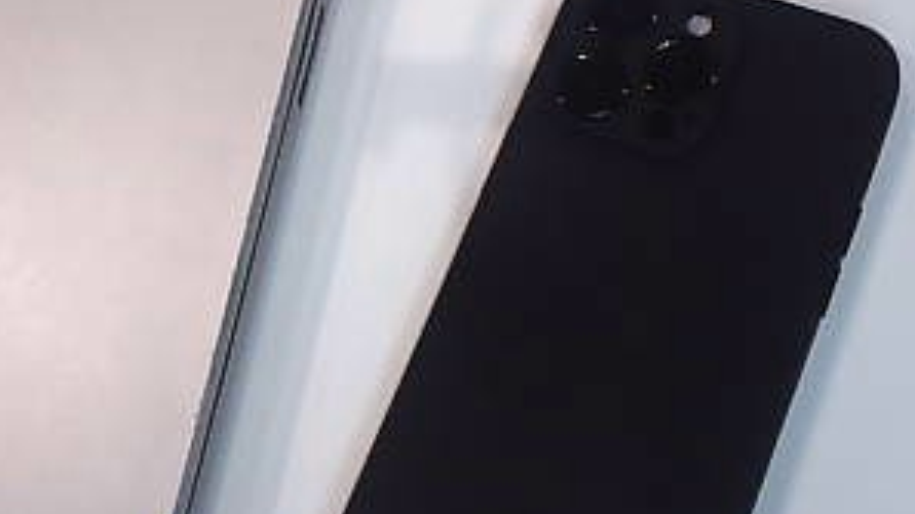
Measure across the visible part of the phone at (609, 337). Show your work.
True size ≈ 7.8 cm
Edge pixels: (448, 270), (787, 411)
Apparent size = √((787 - 448)² + (411 - 270)²) = 367 px
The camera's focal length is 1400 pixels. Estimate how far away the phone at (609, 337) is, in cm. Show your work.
Depth = focal length · true size / apparent size = 1400 · 7.8 / 367 = 29.8 cm
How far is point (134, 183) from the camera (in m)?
0.322
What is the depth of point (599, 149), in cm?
31.3
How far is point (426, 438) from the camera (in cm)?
30.0
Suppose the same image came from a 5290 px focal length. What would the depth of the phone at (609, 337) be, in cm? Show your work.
Depth = focal length · true size / apparent size = 5290 · 7.8 / 367 = 112.4 cm
